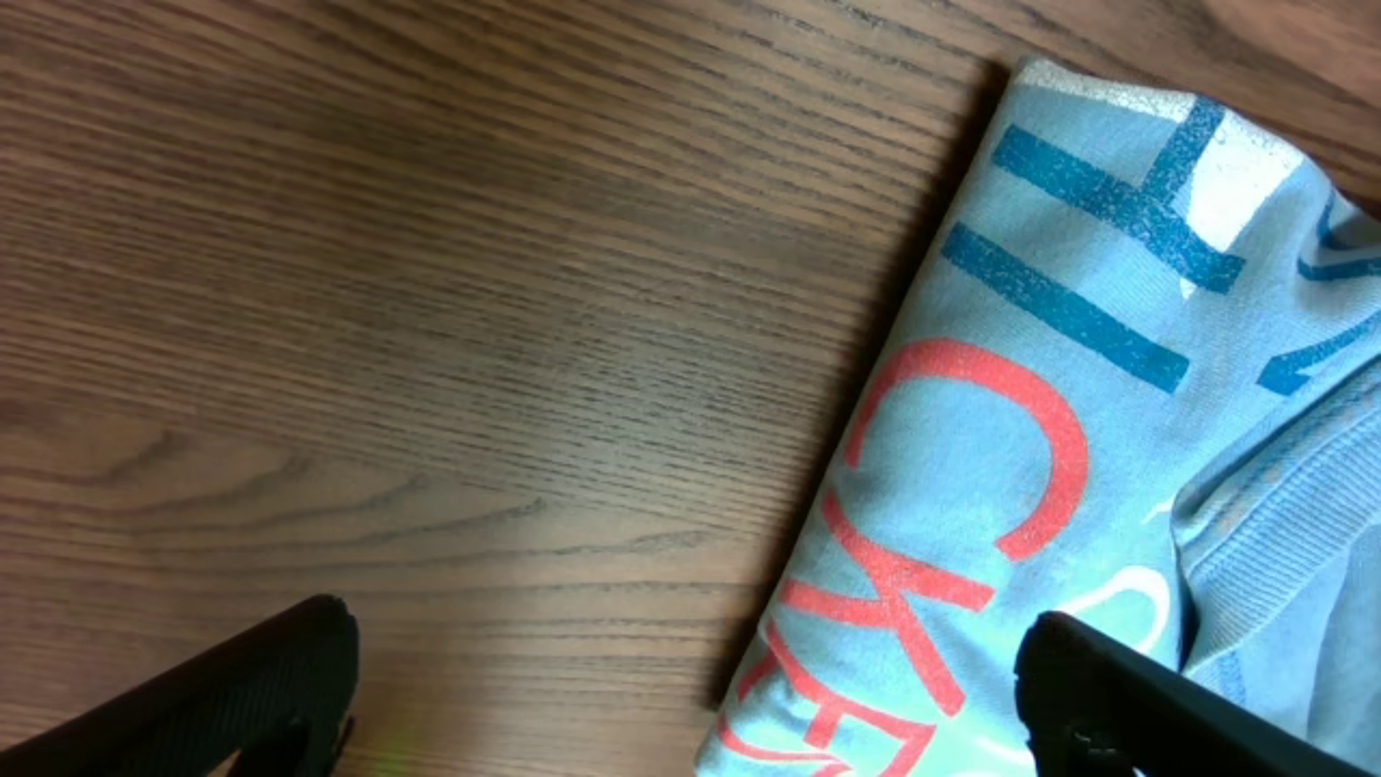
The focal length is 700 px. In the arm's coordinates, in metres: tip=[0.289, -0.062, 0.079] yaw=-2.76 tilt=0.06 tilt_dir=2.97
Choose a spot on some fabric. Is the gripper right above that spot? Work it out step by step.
Fabric: at (1133, 346)
Going straight down, the gripper lands at: (672, 357)
Offset right in the picture ≈ 0.089 m
Offset up in the picture ≈ 0.019 m
Picture right, in the arm's axes = (cos(yaw), sin(yaw)) = (cos(-2.76), sin(-2.76)) = (-0.928, -0.372)
Picture up, in the arm's axes = (-sin(yaw), cos(yaw)) = (0.372, -0.928)
Move = offset right × picture right + offset up × picture up = 0.089 × (-0.928, -0.372) + 0.019 × (0.372, -0.928) = (-0.076, -0.051) m
New position = tip + move = (0.289, -0.062) + (-0.076, -0.051) = (0.213, -0.113) m
Distance to move = √((-0.076)² + (-0.051)²) = 0.092 m
Lined up (within 0.02 m)? 0.092 ≥ 0.02, so no
